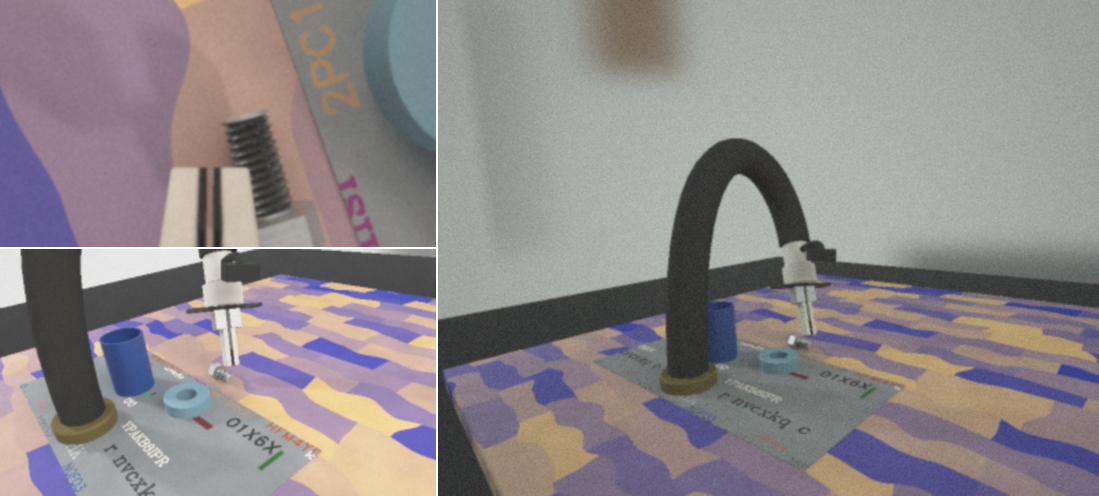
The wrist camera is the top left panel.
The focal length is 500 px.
Check whether the distance from the camera to the bolt at (x=274, y=212) is below 6 centimetres.
A) Yes B) No
=> B) No
Quick one: depth of pixel (x=366, y=96)?
A) 17.1 centimetres B) 32.0 centimetres
=> A) 17.1 centimetres
What's the as-the-crow-flies distance from pixel (x=13, y=190) to the bolt at (x=274, y=212)?
A) 8.2 centimetres B) 16.7 centimetres
=> A) 8.2 centimetres
How far does pixel (x=335, y=187) lie from the point of view of this shot?
A) 29.1 centimetres B) 17.1 centimetres
=> B) 17.1 centimetres
Can you tell how far pixel (x=295, y=6) is from the camera?
A) 8.0 centimetres B) 16.7 centimetres C) 3.8 centimetres D) 34.9 centimetres
=> B) 16.7 centimetres
Roughly how far is pixel (x=81, y=64) from pixel (x=335, y=187) in the actual scene?
A) 24.2 centimetres B) 9.4 centimetres C) 15.1 centimetres
=> B) 9.4 centimetres
